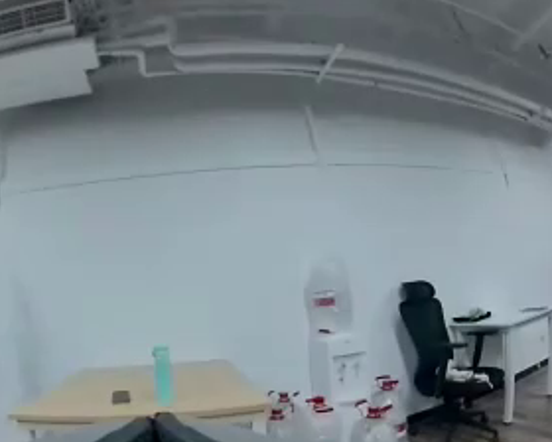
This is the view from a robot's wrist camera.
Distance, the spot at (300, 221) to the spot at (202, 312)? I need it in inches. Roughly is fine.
roughly 44 inches
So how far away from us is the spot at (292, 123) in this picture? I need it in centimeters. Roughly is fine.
roughly 302 centimeters
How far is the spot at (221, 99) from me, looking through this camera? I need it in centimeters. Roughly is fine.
roughly 288 centimeters
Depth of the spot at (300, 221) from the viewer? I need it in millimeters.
roughly 2686 millimeters
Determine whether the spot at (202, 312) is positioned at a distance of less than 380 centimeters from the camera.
yes
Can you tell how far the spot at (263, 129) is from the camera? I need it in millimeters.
roughly 2890 millimeters
